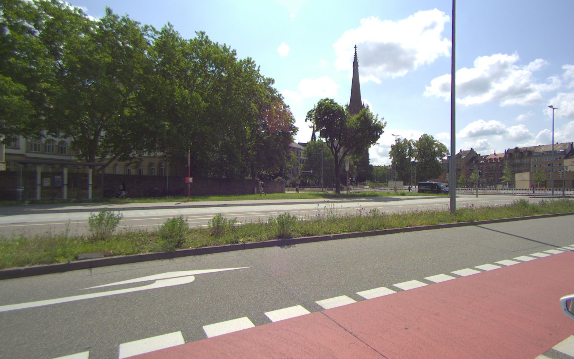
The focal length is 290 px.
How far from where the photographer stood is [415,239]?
24.9 ft

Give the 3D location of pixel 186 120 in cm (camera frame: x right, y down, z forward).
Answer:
(-1077, -621, 3098)

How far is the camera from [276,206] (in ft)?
62.4

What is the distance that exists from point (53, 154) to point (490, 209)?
6935 cm

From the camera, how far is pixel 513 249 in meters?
6.68

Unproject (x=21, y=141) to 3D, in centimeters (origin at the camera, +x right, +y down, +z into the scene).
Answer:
(-4421, -632, 4870)

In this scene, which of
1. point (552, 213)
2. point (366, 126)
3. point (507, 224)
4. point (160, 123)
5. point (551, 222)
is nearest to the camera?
point (507, 224)

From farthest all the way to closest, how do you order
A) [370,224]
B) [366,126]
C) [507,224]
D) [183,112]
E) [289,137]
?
[289,137] → [366,126] → [183,112] → [507,224] → [370,224]

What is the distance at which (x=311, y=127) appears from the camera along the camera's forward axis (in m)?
35.1

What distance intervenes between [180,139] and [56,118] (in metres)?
9.51

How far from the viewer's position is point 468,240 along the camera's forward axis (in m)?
7.44

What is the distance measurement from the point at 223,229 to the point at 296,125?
40661mm

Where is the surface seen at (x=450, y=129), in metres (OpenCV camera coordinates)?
(6.63, -2.07, 12.12)

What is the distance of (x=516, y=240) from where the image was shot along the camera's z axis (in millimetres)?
7727

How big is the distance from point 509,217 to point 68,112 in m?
31.7

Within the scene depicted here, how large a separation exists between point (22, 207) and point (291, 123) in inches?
1405

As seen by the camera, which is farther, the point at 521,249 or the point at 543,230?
the point at 543,230

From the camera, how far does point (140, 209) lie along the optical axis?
16257mm

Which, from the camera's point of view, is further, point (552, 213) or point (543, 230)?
point (552, 213)

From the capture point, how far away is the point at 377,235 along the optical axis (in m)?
7.92

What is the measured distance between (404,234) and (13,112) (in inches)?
898

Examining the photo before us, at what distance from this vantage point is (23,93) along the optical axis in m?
21.4

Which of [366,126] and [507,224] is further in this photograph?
[366,126]
